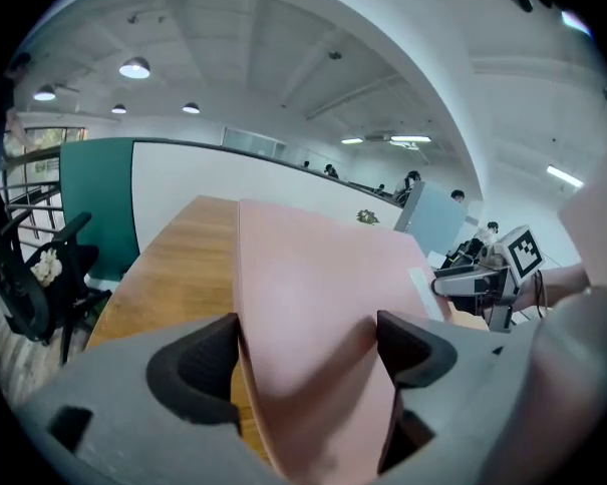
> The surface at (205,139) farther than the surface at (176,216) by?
roughly 156.5 inches
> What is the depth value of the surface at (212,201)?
roughly 22.4 inches
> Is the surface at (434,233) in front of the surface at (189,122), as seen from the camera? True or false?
true
